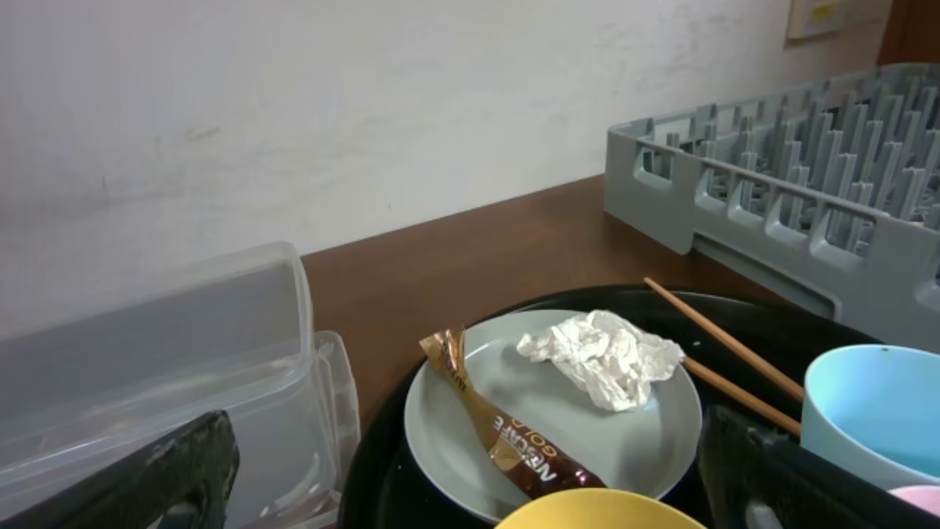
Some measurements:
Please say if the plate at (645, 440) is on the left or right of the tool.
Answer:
right
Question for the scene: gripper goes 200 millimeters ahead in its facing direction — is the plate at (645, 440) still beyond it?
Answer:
nope
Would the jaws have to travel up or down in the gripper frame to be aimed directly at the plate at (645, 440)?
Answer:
down
